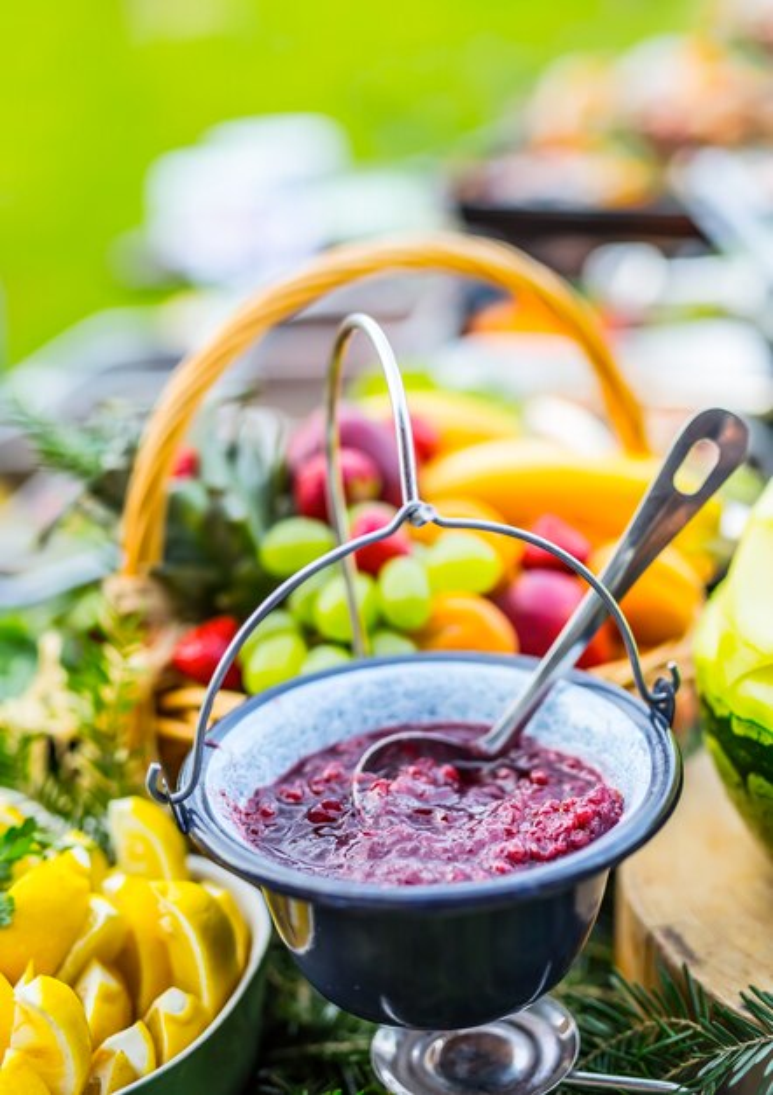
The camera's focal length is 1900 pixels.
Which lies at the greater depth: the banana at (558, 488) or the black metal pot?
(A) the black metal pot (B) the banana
B
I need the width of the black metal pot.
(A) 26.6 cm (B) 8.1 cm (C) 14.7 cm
C
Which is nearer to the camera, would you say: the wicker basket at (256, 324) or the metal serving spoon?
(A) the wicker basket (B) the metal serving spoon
B
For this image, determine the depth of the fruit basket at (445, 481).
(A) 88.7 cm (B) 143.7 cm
A
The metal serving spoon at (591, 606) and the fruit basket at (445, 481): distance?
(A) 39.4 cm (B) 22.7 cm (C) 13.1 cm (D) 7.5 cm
B
